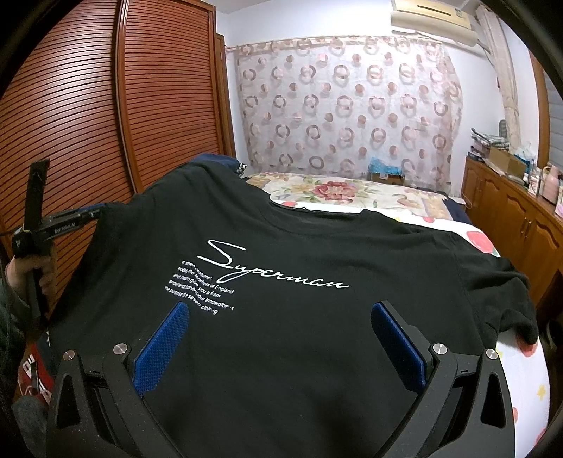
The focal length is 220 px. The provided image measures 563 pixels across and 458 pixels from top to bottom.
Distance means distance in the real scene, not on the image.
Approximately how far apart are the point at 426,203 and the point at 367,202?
1.266 feet

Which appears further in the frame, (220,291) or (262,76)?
(262,76)

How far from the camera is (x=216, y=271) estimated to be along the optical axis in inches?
10.85

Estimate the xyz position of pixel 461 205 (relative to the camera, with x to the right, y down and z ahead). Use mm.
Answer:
(1707, -319, 1520)

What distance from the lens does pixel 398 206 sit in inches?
40.24

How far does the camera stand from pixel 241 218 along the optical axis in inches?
14.25

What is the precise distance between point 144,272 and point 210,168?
235mm

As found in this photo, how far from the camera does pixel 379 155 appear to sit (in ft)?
5.854

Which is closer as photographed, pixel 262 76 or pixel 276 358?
pixel 276 358

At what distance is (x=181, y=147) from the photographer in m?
1.001

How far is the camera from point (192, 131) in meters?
1.047

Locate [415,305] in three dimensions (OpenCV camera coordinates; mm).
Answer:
(145, 72, 197)

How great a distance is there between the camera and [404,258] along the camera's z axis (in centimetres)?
26.2

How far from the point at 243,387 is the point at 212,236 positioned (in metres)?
0.231

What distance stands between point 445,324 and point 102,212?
0.477 metres

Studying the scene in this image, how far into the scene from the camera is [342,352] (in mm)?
169

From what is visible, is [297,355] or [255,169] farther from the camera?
[255,169]

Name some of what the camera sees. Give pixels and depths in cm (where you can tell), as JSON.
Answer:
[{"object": "black T-shirt", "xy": [299, 317], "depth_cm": 20.8}, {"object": "bed", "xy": [521, 370]}]
